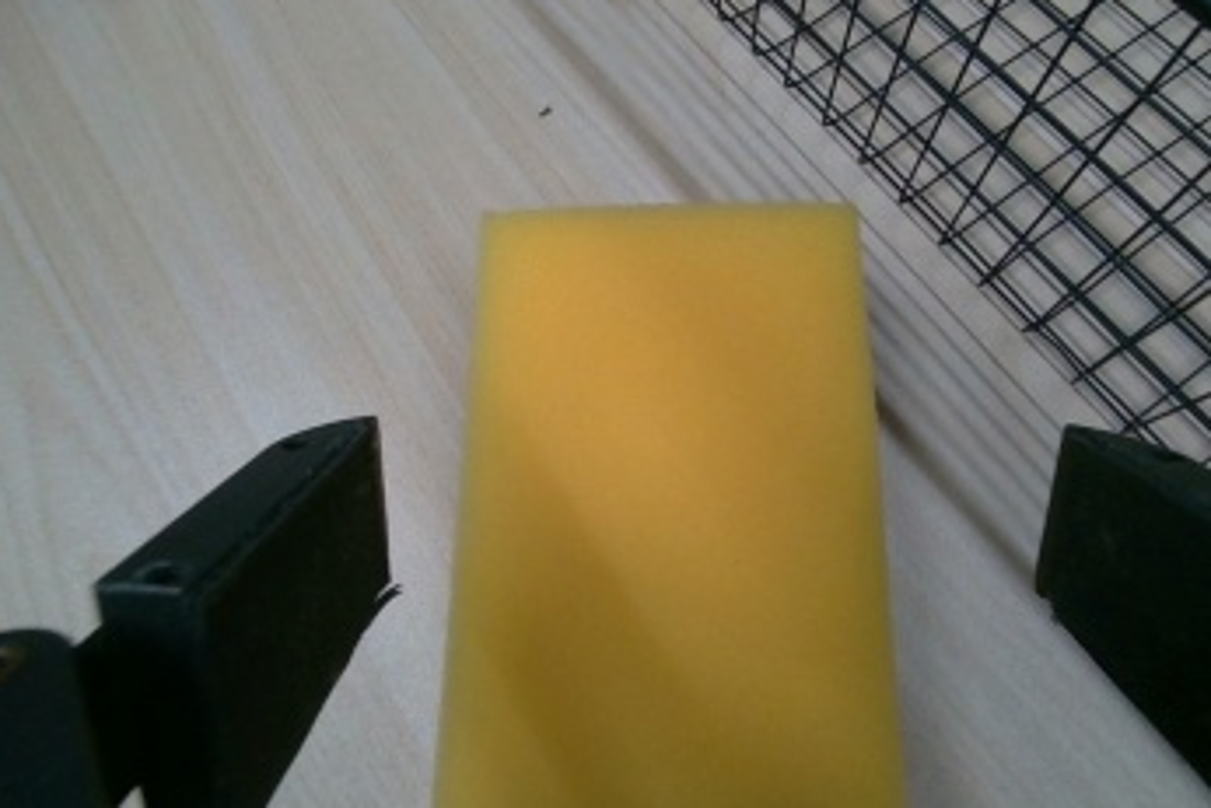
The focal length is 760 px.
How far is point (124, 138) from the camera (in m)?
0.190
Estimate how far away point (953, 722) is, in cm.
13.8
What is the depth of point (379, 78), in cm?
19.2
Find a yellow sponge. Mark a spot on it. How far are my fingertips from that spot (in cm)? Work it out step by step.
Where the fingertips would meet: at (696, 439), depth ≈ 11.2 cm
Yellow sponge: at (670, 666), depth ≈ 11.6 cm
Ahead = object depth − fingertip depth = 11.6 − 11.2 = 0.4 cm
Right of the fingertips ≈ -0.4 cm
Down from the fingertips ≈ 3.5 cm
Distance = √(ahead² + right² + down²) = √(0.4² + (-0.4)² + 3.5²) = 3.5 cm
